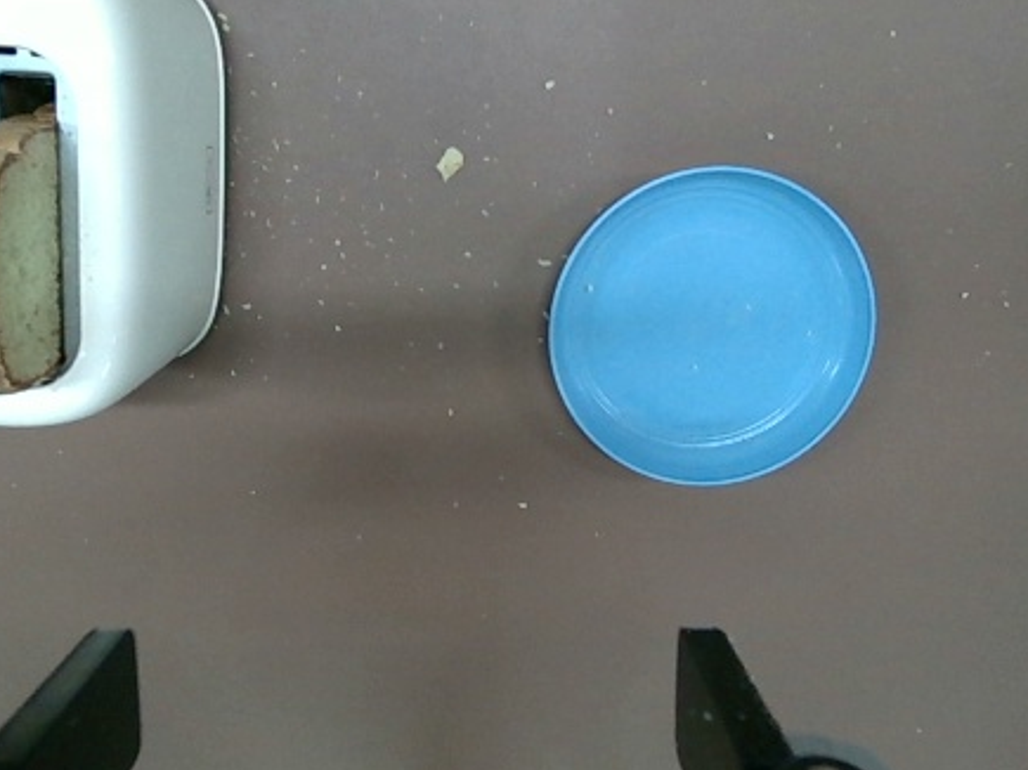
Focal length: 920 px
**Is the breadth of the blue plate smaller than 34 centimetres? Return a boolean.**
True

